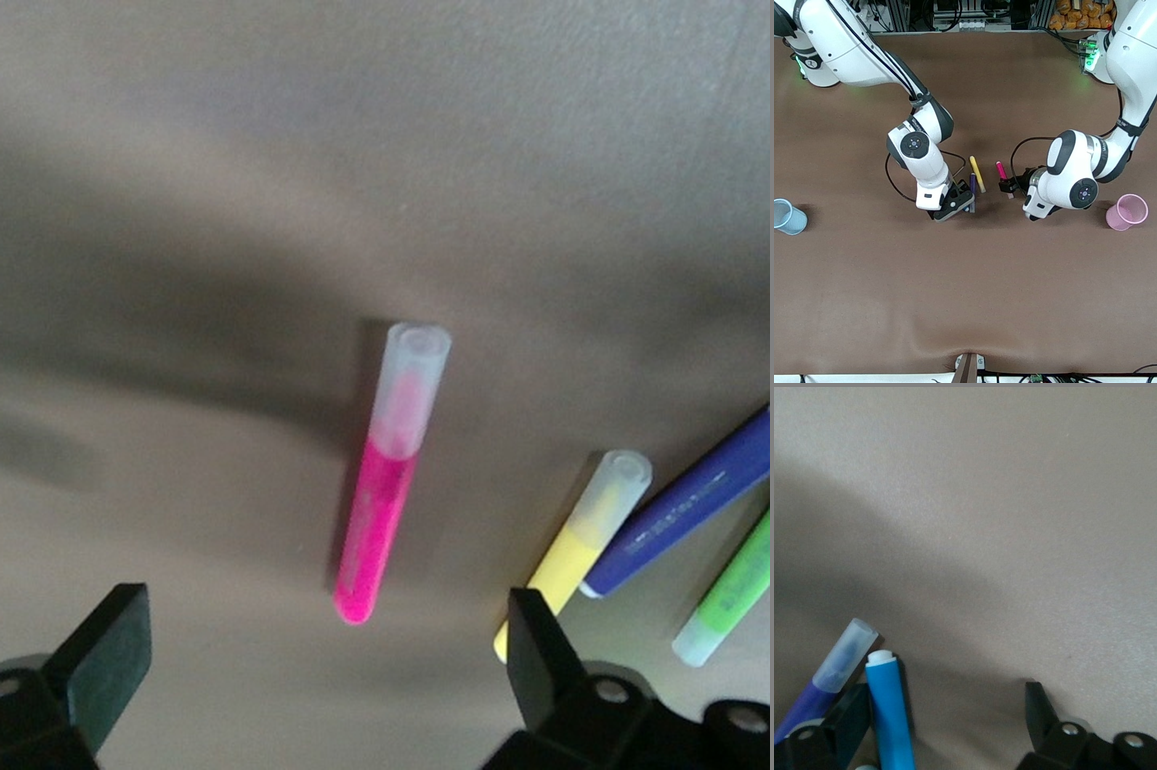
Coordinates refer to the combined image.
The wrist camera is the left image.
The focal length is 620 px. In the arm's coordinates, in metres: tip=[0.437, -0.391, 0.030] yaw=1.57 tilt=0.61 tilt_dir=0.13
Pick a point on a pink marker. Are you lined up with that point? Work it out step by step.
Pink marker: pixel (382, 486)
Going straight down, the gripper lands at: (321, 509)
Gap right in the picture ≈ 0.018 m
Gap up in the picture ≈ 0.021 m
Picture right, in the arm's axes = (cos(yaw), sin(yaw)) = (cos(1.57), sin(1.57)) = (0.001, 1.000)
Picture up, in the arm's axes = (-sin(yaw), cos(yaw)) = (-1.000, 0.001)
Move = gap right · picture right + gap up · picture up = 0.018 · (0.001, 1.000) + 0.021 · (-1.000, 0.001) = (-0.021, 0.018) m
Target = tip + move = (0.437, -0.391) + (-0.021, 0.018) = (0.416, -0.373) m
Distance to move = √((-0.021)² + 0.018²) = 0.028 m
Lined up (within 0.02 m)? 0.028 ≥ 0.02, so no
